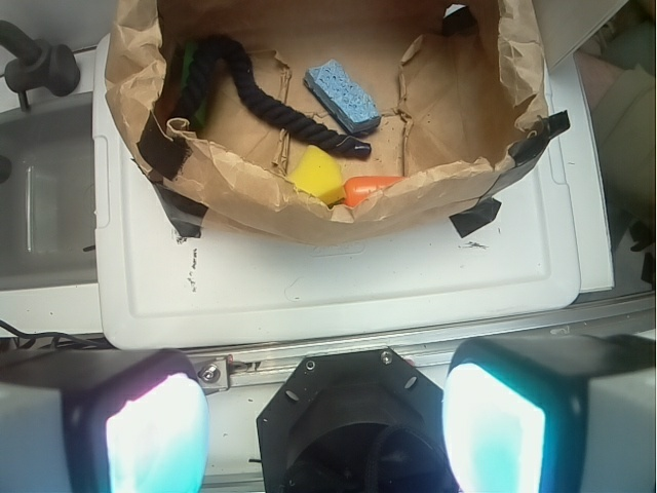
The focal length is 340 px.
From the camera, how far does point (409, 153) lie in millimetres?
284

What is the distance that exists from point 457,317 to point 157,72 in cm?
28.0

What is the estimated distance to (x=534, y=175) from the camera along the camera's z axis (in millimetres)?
286

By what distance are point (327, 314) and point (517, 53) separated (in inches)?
8.73

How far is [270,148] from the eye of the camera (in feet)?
0.964

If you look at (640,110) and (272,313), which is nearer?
(272,313)

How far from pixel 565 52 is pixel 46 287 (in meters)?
0.503

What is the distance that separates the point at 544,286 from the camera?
0.914 ft

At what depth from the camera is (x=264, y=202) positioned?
0.551 feet

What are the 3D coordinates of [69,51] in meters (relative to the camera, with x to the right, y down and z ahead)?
(-0.239, -0.196, 0.305)

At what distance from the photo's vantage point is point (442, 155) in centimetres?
29.0

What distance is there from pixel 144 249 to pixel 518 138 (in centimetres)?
29.3

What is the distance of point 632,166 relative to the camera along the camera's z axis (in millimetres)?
395

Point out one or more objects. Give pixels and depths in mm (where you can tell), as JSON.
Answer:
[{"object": "rope", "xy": [257, 88]}, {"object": "sponge", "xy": [343, 97], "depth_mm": 278}]

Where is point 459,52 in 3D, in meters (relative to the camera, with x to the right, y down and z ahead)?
(0.129, -0.174, 0.285)

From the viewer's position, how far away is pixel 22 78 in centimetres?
28.5

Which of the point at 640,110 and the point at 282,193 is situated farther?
the point at 640,110
